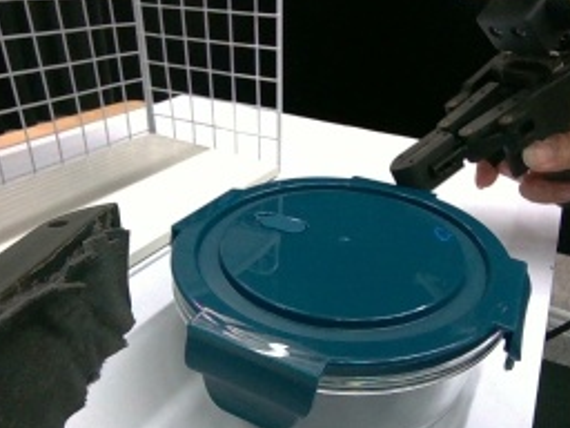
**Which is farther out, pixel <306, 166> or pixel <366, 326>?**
Of the pair pixel <306, 166> and pixel <366, 326>, the one farther out is pixel <306, 166>.

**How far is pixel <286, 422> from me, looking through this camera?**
Along the camera's viewing axis, pixel <286, 422> is 0.173 m out.

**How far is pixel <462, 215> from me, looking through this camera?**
The estimated depth of pixel <462, 215> from the camera is 0.237 m.

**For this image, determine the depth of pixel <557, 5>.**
As far as I can tell, pixel <557, 5> is 0.242 m from the camera.

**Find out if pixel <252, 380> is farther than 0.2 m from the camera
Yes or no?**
No

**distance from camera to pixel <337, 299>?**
Looking through the camera, pixel <337, 299> is about 0.178 m away.

